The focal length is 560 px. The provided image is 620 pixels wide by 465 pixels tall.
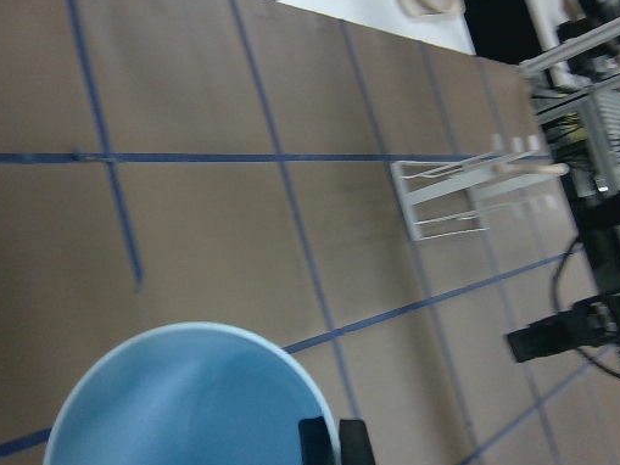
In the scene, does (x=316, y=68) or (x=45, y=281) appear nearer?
(x=45, y=281)

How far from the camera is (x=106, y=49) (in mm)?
575

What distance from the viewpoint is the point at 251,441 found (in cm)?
20.3

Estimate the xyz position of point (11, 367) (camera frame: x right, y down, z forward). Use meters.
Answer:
(-0.242, 0.109, 0.446)

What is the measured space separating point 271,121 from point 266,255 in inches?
6.85

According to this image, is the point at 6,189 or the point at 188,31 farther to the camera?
the point at 188,31

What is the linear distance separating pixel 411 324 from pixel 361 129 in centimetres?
28.4

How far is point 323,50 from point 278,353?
704 mm

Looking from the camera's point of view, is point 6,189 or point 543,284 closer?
point 6,189

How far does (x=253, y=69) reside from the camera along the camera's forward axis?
707mm

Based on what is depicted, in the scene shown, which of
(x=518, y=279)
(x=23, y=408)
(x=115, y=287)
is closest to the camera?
(x=23, y=408)

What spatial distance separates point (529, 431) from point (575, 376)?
0.657 ft

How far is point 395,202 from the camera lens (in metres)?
0.827

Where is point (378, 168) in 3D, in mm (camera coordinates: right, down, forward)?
(98, -92, 821)

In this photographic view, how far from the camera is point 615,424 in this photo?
1083mm

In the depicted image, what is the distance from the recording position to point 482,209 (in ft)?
3.173

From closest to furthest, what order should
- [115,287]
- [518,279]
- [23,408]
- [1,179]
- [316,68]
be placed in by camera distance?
[23,408], [1,179], [115,287], [316,68], [518,279]

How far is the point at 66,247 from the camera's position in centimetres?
49.9

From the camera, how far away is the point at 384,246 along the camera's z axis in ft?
2.580

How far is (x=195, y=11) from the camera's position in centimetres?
66.6

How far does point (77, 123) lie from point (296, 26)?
36.4 cm

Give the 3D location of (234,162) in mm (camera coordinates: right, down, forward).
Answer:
(-87, -80, 648)

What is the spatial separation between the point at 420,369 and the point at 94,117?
0.520 m
